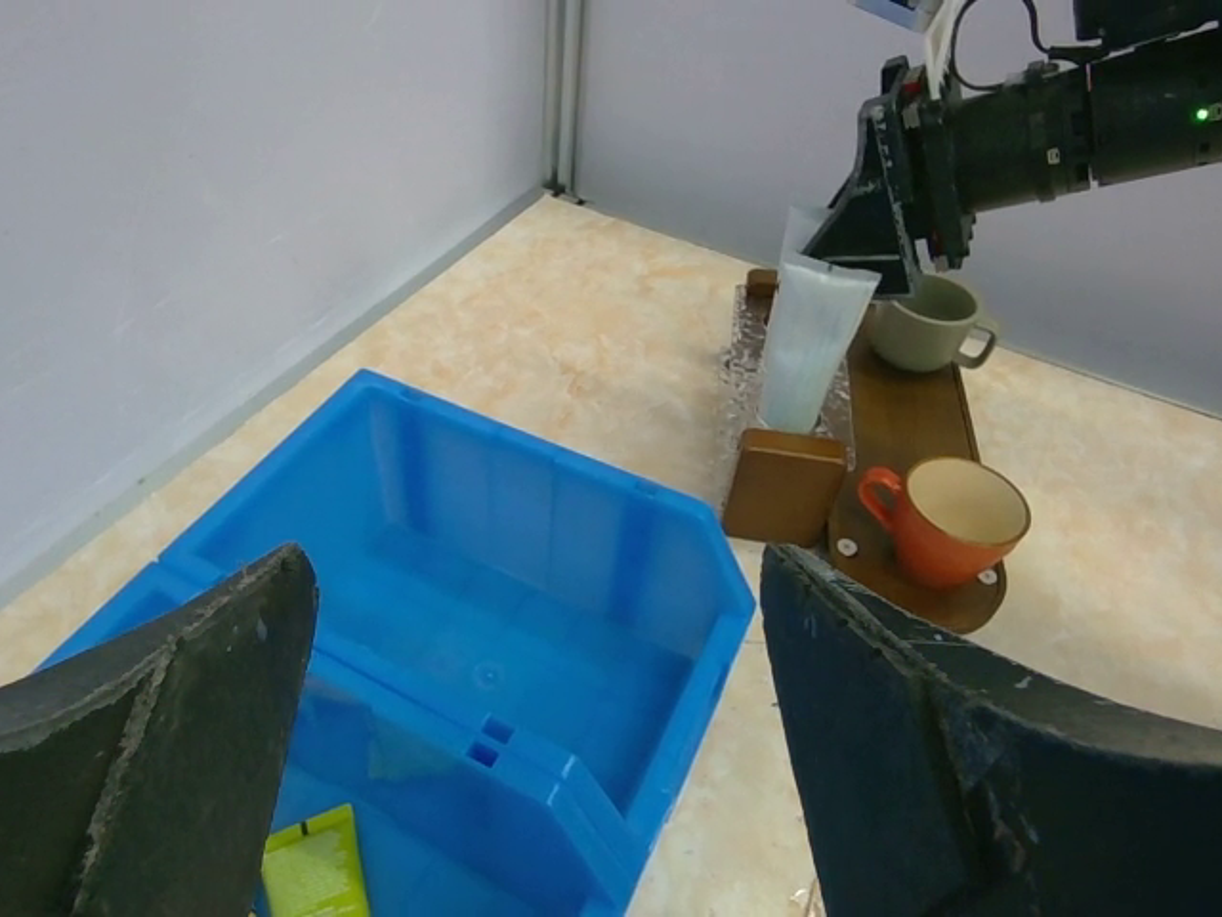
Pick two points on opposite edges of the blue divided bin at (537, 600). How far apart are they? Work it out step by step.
True span ≈ 24.4 cm
Opposite edges: (240, 481), (671, 808)
Span in the image = √((671 - 240)² + (808 - 481)²) = 541 px
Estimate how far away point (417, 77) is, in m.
0.65
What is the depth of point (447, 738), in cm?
30.6
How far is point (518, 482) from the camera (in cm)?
43.4
